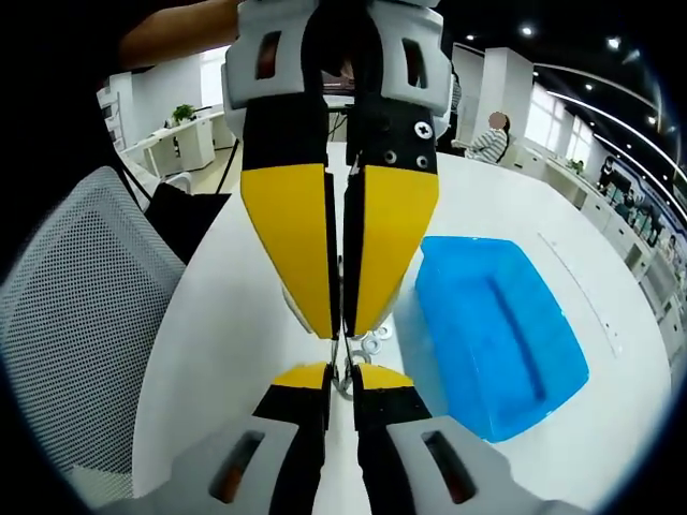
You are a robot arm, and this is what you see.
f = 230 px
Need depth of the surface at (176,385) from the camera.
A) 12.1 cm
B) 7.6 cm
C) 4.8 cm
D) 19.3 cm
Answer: A
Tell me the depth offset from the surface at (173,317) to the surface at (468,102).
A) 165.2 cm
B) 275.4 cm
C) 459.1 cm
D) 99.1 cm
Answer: B
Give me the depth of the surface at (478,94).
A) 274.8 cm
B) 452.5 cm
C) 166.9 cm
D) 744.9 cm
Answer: A
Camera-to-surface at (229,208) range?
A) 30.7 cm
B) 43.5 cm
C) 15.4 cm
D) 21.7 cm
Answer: A
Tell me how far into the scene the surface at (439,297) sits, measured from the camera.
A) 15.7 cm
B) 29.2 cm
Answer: A
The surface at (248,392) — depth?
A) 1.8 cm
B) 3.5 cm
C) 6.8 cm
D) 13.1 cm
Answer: D
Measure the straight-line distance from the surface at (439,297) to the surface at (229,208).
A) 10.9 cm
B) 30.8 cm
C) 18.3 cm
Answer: B
